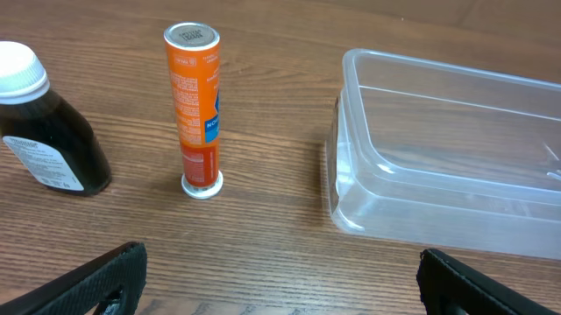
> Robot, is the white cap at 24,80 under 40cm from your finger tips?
yes
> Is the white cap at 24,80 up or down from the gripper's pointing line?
up
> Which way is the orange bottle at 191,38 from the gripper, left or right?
left
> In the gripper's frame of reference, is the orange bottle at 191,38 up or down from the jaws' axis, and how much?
up 6.4cm
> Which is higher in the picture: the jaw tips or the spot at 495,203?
the spot at 495,203
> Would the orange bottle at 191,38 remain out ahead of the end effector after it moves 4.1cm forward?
yes
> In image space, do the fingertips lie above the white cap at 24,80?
no
